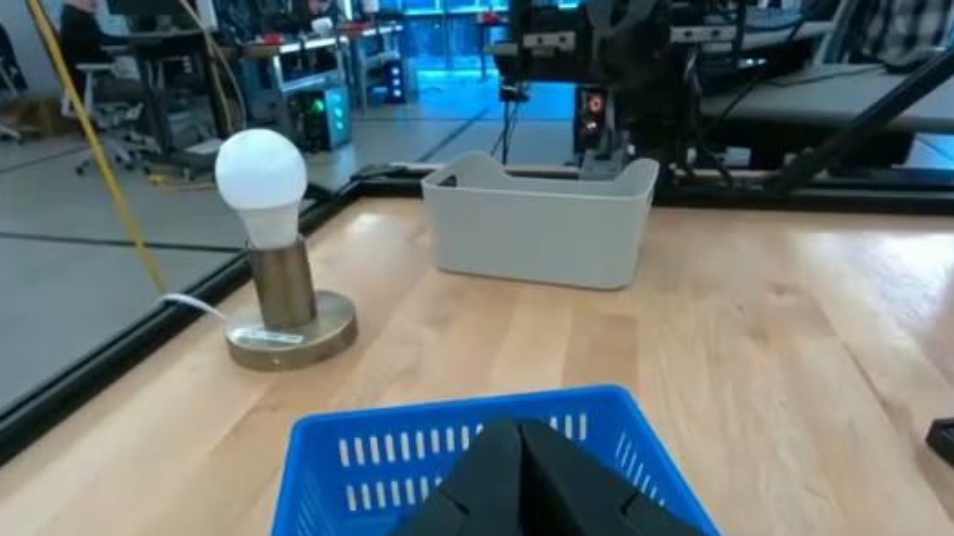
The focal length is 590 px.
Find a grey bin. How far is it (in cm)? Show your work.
Position in the image: (529, 228)
Opposite edges: (430, 217), (643, 224)
Span in the image = √((643 - 430)² + (224 - 217)²) = 213 px
Actual span ≈ 18.1 cm
Depth = focal length · actual span / span in the image = 590 · 18.1 / 213 = 50.1 cm
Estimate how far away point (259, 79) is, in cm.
442.6
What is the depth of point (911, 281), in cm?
49.6
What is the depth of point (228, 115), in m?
4.278
